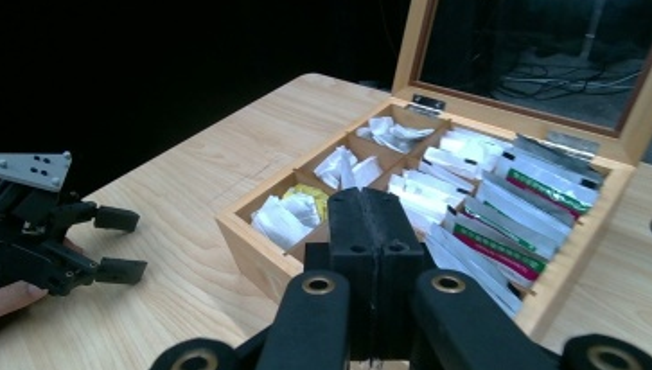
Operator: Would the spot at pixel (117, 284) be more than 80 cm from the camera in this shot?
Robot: No
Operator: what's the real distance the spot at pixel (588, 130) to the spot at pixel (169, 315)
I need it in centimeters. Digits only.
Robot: 37.8
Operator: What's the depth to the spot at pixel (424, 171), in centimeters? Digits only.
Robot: 32.2
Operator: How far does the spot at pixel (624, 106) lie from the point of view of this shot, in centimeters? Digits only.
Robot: 28.8
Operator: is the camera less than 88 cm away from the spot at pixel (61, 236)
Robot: Yes
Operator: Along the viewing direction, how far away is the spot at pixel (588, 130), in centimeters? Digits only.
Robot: 30.5
